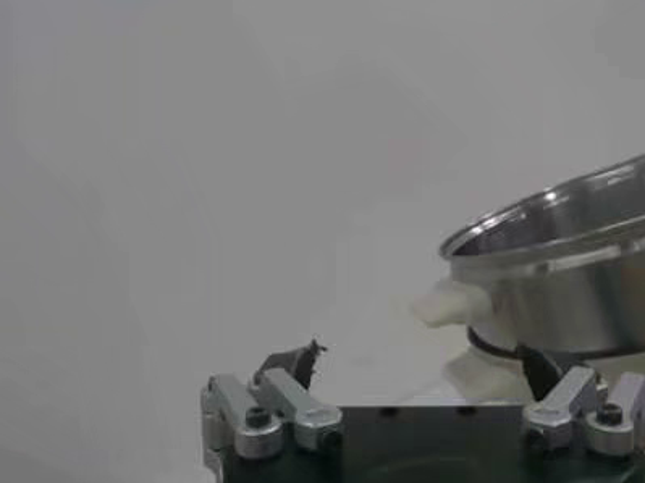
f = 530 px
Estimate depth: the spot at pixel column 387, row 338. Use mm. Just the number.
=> 717
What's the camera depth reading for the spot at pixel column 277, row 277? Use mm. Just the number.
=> 691
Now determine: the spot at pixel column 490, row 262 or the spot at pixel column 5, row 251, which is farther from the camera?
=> spot at pixel column 5, row 251
